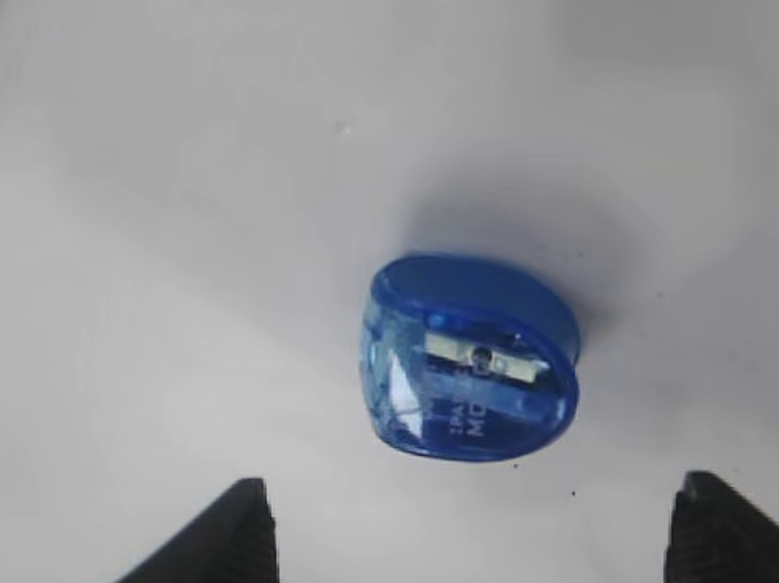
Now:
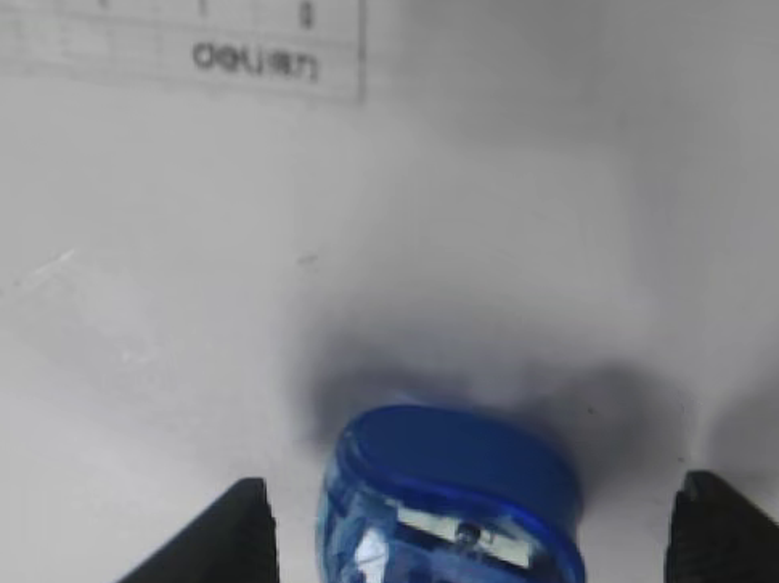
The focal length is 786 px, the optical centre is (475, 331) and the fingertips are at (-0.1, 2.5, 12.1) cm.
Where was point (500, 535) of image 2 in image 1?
[508, 356]
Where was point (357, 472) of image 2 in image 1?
[390, 303]
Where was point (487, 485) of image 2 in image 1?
[498, 308]
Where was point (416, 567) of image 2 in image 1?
[441, 385]
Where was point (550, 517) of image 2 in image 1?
[550, 339]
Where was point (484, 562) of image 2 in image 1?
[496, 381]
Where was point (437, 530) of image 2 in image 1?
[456, 355]
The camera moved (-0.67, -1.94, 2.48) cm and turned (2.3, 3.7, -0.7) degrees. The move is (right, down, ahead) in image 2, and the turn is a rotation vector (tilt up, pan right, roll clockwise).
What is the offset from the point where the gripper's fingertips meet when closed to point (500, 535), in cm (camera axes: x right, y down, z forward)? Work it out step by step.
Match in image 1: (508, 356)
Lens distortion: small
With the camera's turn undone = (508, 356) rotated by (-2.3, -3.7, 0.7) degrees = (457, 388)
Shift in y = 388 − 535 = -147 px
Pixels from centre = 388 − 331 = 57 px
Depth = (focal length × move down − pixels from centre × move ahead) ÷ shift = (786 × (-1.94) − 57 × 2.48) ÷ (-147) = (-1524.84 − 141.36) ÷ (-147) = -1666.2 ÷ (-147) = 11.3 cm
Right of the camera = (x − centre x) × depth ÷ focal length = (500 − 475) × 11.3 ÷ 786 = 0.4 cm
Down from the camera = (y − centre y) × depth ÷ focal length = (535 − 331) × 11.3 ÷ 786 = 2.9 cm
Offset = (right, down, depth) − fingertips = (0.4, 2.9, 11.3) − (-0.1, 2.5, 12.1) = (0.5, 0.4, -0.8) cm
Between the fingers? yes
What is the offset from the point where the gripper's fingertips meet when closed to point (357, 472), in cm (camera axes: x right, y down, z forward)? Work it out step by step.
Match in image 1: (390, 303)
Lens distortion: small
With the camera's turn undone = (390, 303) rotated by (-2.3, -3.7, 0.7) degrees = (338, 333)
Shift in y = 333 − 472 = -139 px
Pixels from centre = 333 − 331 = 2 px
Depth = (focal length × move down − pixels from centre × move ahead) ÷ shift = (786 × (-1.94) − 2 × 2.48) ÷ (-139) = (-1524.84 − 4.96) ÷ (-139) = -1529.8 ÷ (-139) = 11.0 cm
Right of the camera = (x − centre x) × depth ÷ focal length = (357 − 475) × 11.0 ÷ 786 = -1.7 cm
Down from the camera = (y − centre y) × depth ÷ focal length = (472 − 331) × 11.0 ÷ 786 = 2.0 cm
Offset = (right, down, depth) − fingertips = (-1.7, 2.0, 11.0) − (-0.1, 2.5, 12.1) = (-1.6, -0.5, -1.1) cm
Between the fingers? maybe
